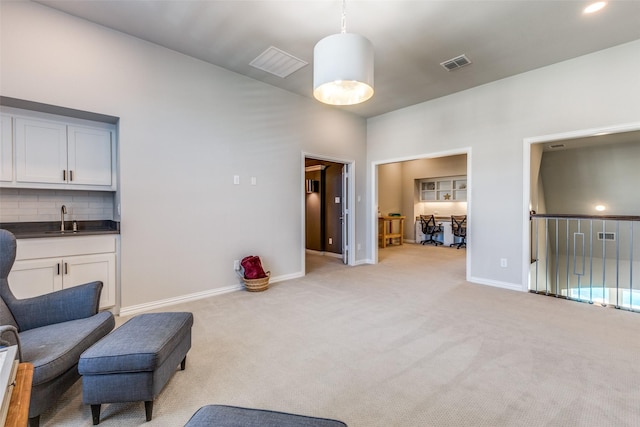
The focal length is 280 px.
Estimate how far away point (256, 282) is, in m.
3.736
